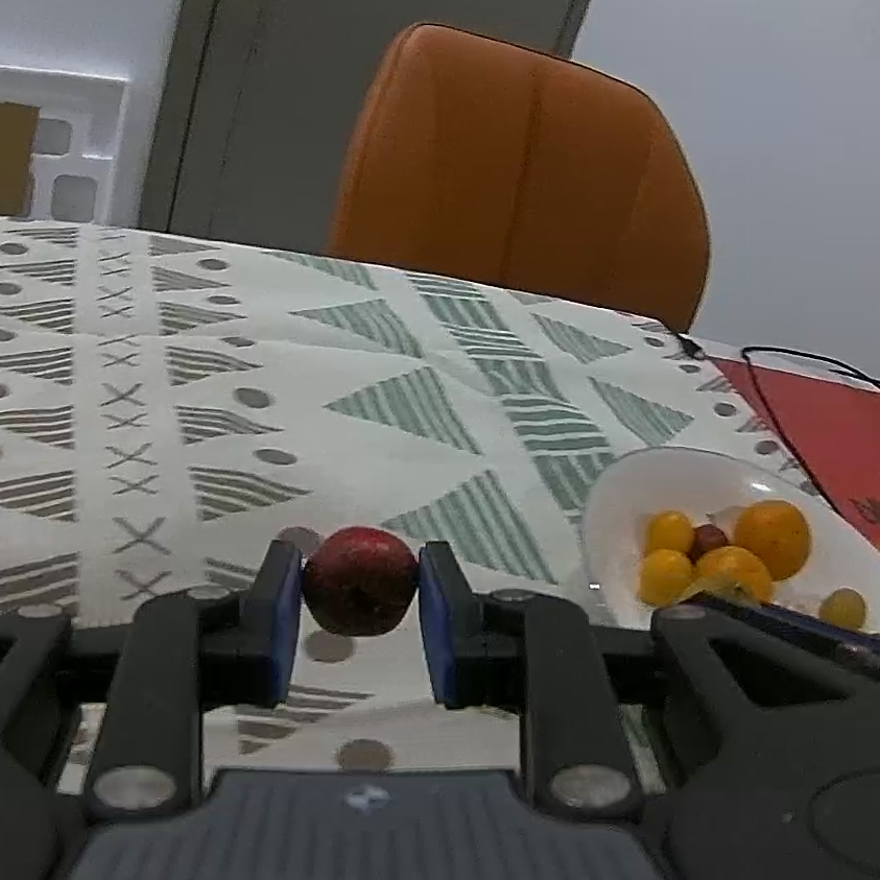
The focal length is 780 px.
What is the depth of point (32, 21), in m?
1.381
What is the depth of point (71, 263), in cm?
42.8
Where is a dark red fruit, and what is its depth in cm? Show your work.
Pixel: (362, 571)
Opposite edges: (350, 635), (368, 527)
Size in the image = √((368 − 350)² + (635 − 527)²) = 109 px
Actual size ≈ 2.0 cm
Depth = focal length × actual size / size in the image = 780 × 2.0 / 109 = 14.3 cm
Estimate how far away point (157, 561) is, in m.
0.263
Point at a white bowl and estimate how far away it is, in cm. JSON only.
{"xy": [652, 481], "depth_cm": 34.8}
